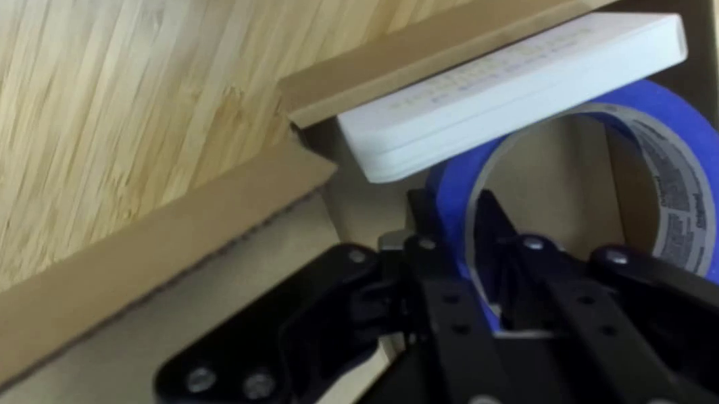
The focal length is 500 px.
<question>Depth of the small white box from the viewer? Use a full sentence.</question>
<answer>The estimated depth of the small white box from the camera is 0.135 m.</answer>
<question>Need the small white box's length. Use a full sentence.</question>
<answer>Judging from the image, the small white box is about 0.095 m long.</answer>
